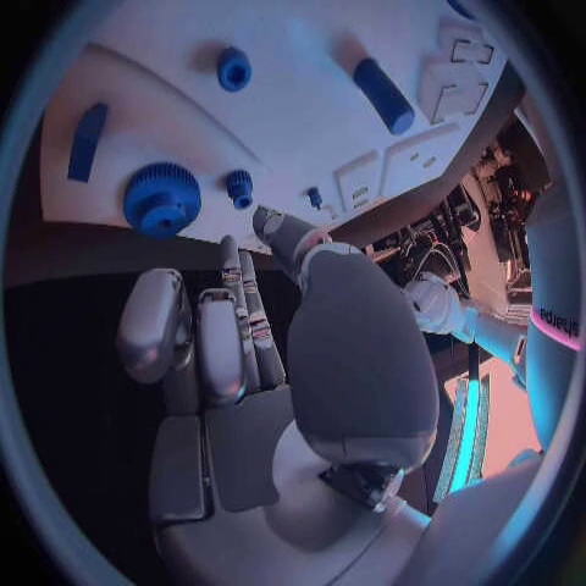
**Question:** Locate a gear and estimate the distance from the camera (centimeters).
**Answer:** 161,197, 8cm

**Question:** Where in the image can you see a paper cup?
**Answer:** I'd need a view that shows the paper cup, and this one doesn't.

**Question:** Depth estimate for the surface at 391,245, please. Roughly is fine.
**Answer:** 143cm.

